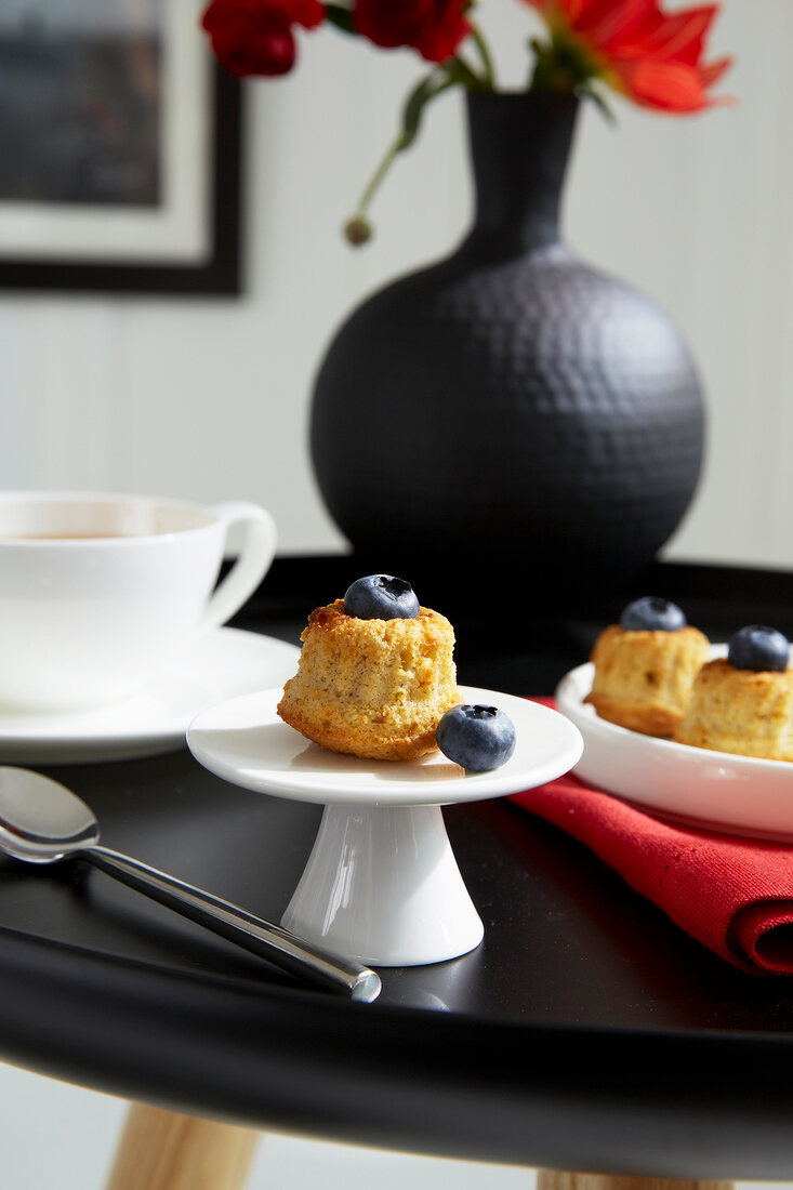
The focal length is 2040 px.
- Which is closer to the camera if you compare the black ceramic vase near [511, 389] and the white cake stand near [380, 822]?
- The white cake stand.
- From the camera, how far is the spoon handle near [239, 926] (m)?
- Around 0.46 meters.
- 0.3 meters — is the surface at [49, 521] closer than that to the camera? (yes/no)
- No.
